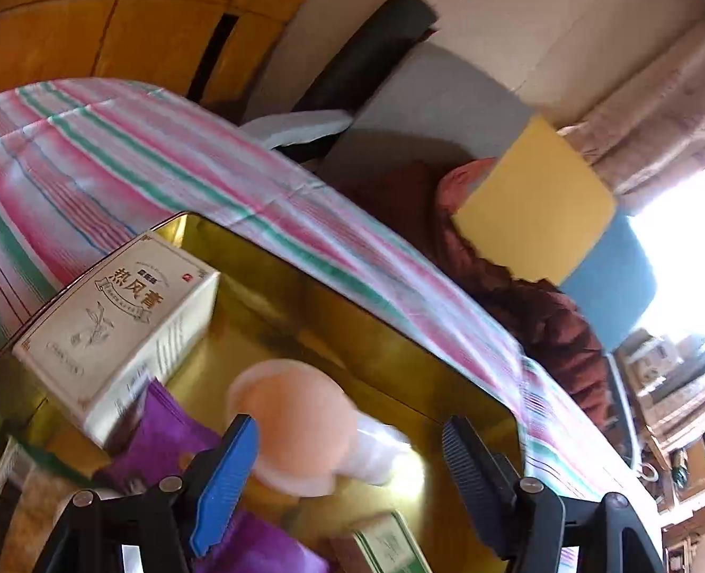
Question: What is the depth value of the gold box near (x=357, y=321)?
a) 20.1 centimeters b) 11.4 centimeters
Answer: a)

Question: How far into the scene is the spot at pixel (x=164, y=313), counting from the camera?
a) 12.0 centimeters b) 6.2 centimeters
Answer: a)

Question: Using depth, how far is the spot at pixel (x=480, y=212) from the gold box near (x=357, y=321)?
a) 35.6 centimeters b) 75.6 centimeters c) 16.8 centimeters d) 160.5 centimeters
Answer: b)

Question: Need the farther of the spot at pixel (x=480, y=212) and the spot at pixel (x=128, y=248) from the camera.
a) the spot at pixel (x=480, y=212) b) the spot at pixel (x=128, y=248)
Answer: a)

